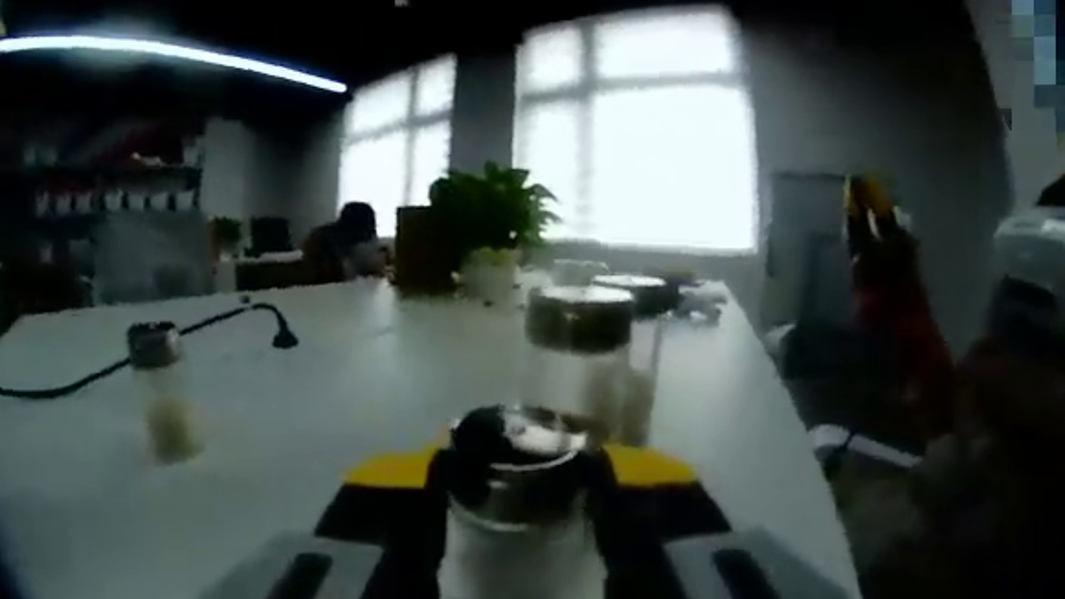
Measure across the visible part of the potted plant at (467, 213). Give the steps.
True span ≈ 32.1 cm
Edge pixels: (431, 192), (525, 249)
Span in pixels = √((525 - 431)² + (249 - 192)²) = 110 px
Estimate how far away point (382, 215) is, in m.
3.774
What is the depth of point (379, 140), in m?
3.784
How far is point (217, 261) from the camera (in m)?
2.075
